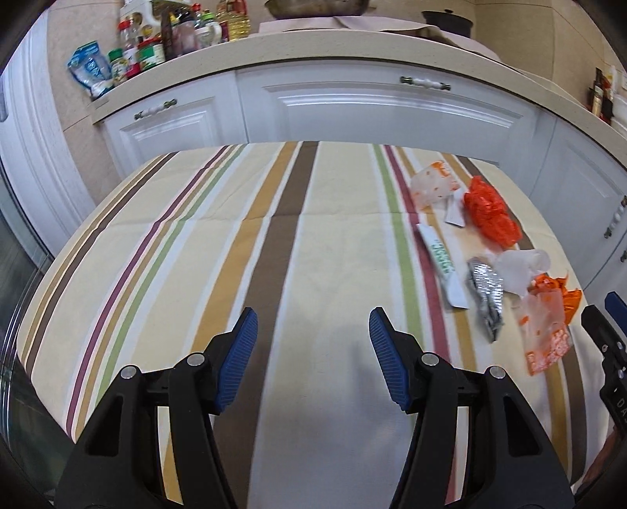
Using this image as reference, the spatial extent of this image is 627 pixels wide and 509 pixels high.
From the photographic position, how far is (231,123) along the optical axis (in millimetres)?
455

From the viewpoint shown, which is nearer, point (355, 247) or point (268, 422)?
point (268, 422)

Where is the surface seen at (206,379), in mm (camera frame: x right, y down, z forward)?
(-37, 43, 69)

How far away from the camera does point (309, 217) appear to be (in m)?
0.256

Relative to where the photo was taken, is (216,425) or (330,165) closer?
(216,425)

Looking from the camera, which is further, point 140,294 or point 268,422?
point 140,294

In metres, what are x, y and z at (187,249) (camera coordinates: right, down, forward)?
(-0.135, -0.004, 0.233)

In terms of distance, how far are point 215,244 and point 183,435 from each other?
21.3cm

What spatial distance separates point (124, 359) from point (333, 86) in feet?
1.791

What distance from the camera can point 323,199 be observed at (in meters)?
0.278

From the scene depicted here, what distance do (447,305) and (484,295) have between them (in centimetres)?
3.4

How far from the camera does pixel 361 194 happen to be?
28.1cm

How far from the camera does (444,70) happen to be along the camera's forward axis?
0.353m

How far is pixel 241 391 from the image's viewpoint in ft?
0.453

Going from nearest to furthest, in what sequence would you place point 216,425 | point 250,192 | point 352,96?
point 216,425 < point 250,192 < point 352,96

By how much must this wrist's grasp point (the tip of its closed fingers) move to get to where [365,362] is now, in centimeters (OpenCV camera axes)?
(3.4, 3.9, 1.9)

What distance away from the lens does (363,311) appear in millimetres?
177

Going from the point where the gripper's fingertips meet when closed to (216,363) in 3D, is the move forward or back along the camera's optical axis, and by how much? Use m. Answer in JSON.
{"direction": "back", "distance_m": 0.055}

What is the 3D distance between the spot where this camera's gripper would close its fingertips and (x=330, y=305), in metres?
0.053

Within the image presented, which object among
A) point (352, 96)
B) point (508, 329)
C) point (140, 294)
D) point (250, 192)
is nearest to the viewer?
point (508, 329)

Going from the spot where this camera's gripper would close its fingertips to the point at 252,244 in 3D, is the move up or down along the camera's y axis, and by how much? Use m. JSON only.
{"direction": "up", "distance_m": 0.043}

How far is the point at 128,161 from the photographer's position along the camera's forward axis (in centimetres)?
47.9

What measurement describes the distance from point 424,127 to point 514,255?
1.436 ft

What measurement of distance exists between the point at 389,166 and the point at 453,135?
1.038 feet

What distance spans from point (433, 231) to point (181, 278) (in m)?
0.249

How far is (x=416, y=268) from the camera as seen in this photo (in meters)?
0.201

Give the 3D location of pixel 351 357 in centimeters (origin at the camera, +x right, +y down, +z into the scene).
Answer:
(2.5, 7.1, 15.2)
